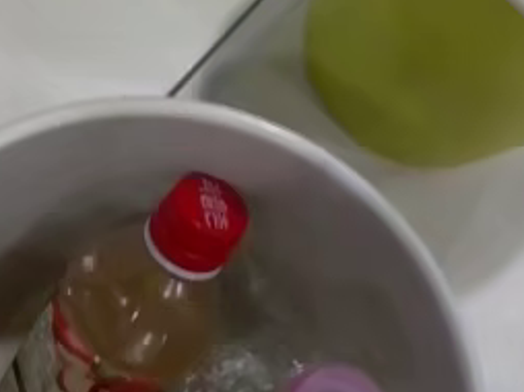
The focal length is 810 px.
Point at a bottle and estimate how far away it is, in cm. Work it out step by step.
Pixel: (133, 316)
Opposite edges: (61, 282), (197, 364)
Apparent span = sqrt((197 - 61)**2 + (364 - 282)**2) = 159 px
Real span ~ 6.3 cm
Depth = focal length * real span / apparent span = 810 * 6.3 / 159 = 32.1 cm
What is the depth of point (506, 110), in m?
0.34
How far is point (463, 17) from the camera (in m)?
0.29
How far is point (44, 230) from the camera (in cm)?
32.9
